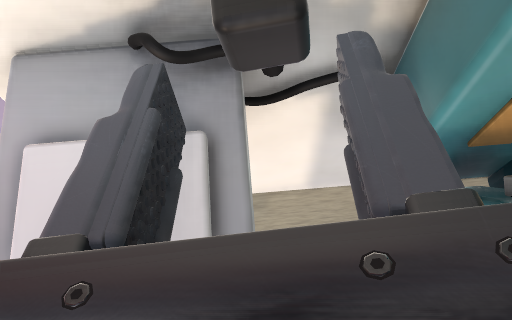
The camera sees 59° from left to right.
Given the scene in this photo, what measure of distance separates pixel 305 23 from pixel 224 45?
32 mm

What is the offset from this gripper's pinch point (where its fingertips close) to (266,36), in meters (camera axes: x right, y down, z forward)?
(0.004, -0.022, 0.019)

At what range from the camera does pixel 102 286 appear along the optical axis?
66 millimetres

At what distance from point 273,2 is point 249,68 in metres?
0.037

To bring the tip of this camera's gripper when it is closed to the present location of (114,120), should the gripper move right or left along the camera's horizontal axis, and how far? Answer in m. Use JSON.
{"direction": "left", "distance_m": 0.038}

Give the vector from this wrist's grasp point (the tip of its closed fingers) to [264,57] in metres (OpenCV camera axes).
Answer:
(0.004, -0.017, 0.034)

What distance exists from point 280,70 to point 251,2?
0.170 ft

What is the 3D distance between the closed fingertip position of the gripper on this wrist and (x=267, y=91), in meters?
0.144

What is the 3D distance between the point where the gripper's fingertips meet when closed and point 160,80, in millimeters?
32

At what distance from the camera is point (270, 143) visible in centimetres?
37.2

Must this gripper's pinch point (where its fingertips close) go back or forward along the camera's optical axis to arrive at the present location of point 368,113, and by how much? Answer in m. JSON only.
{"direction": "back", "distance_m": 0.047}

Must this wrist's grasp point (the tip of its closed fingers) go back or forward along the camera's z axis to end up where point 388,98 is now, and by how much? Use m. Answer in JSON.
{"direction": "back", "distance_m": 0.045}

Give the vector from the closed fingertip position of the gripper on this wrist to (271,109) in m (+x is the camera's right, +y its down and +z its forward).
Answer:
(0.011, -0.011, 0.166)

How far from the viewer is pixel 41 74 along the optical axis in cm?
23.0

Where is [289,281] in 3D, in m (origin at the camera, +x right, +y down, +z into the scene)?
(0.005, 0.017, 0.062)

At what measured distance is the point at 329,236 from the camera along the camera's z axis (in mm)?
66

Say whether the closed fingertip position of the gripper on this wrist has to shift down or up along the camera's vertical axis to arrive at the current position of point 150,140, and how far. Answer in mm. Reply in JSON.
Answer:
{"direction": "down", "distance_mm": 20}

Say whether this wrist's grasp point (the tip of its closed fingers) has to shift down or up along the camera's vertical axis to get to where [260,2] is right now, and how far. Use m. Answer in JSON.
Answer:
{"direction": "up", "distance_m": 0.032}

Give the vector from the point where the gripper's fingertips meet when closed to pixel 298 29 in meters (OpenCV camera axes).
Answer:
(0.016, -0.024, 0.017)

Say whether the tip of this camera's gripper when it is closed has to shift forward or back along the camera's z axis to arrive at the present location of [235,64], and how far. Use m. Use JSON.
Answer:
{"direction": "forward", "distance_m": 0.038}
